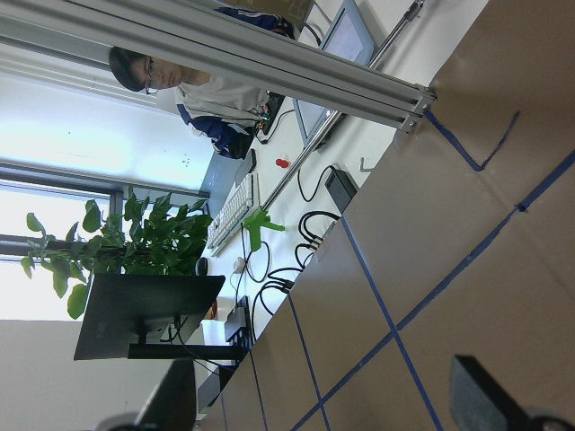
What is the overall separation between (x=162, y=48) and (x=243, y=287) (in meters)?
0.955

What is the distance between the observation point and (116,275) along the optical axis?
0.966 m

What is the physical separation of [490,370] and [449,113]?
0.328 meters

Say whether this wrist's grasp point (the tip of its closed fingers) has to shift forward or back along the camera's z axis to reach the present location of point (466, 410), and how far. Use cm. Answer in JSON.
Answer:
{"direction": "back", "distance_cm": 2.9}

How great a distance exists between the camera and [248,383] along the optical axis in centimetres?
103.4

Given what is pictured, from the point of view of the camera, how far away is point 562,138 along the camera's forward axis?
0.430 m

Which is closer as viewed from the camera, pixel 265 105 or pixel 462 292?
pixel 462 292

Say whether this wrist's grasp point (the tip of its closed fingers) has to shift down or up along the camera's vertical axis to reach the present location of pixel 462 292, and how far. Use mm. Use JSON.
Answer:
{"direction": "down", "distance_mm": 37}

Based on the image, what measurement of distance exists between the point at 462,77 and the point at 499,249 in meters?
0.236

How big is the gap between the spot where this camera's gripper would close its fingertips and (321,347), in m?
0.641

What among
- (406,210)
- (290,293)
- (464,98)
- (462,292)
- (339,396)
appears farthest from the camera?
(290,293)

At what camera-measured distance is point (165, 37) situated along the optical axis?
44.2 centimetres

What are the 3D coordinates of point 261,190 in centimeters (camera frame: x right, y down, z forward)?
(-8.5, -7.7, 129.2)

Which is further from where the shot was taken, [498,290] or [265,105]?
[265,105]

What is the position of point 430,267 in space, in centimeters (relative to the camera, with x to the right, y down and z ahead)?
(19.1, 7.0, 56.4)

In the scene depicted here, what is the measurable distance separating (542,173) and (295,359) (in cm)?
58.6

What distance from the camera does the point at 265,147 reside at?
1.317 meters

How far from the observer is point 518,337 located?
445 millimetres

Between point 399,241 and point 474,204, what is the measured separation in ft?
0.452

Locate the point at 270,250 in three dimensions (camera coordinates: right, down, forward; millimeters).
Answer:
(-52, 97, 1179)

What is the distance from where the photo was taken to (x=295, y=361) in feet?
2.783

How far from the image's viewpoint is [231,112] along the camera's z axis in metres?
1.633

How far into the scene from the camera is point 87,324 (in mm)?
1089

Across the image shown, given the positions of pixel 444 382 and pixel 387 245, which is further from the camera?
pixel 387 245

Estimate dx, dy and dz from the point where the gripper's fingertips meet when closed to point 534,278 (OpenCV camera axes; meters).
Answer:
(0.245, 0.009, 0.278)

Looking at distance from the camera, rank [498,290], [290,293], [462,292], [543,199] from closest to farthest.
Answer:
[543,199] → [498,290] → [462,292] → [290,293]

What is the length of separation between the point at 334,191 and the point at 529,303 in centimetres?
49.4
